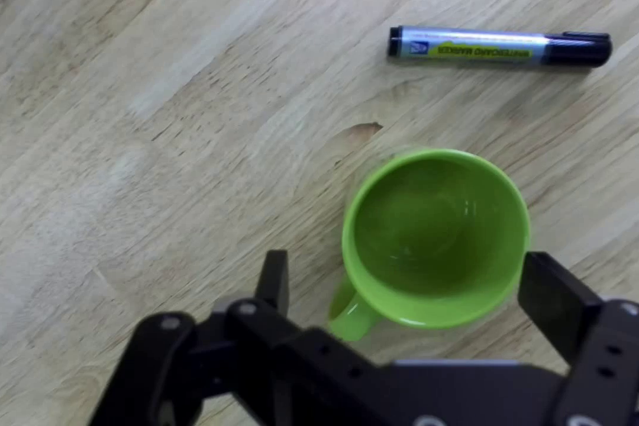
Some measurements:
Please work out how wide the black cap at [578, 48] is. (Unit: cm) Close to 2 centimeters.
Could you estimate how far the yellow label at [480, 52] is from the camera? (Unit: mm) 256 millimeters.
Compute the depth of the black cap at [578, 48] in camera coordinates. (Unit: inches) The depth is 10 inches.
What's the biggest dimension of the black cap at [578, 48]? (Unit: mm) 37 millimeters end to end.
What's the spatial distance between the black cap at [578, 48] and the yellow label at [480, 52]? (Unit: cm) That's roughly 5 centimeters.
